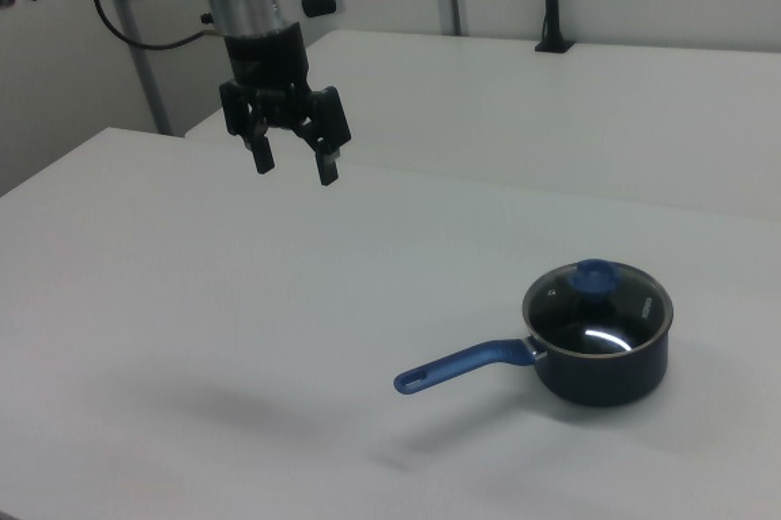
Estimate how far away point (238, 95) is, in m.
0.878
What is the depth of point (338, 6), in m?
0.793
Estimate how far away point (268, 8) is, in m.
0.770
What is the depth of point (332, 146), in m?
0.826
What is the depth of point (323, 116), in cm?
81.3
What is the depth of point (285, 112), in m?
0.831
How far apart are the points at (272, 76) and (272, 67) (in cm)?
0.9
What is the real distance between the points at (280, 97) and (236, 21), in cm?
9.3
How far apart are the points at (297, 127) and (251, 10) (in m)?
0.126
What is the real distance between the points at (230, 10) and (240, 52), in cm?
4.4
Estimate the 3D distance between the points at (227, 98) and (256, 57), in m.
0.101
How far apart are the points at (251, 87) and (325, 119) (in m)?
0.080
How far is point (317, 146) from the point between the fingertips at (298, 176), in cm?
7.1
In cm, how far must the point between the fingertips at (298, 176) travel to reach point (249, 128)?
7.2
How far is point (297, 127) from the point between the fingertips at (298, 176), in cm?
7.8
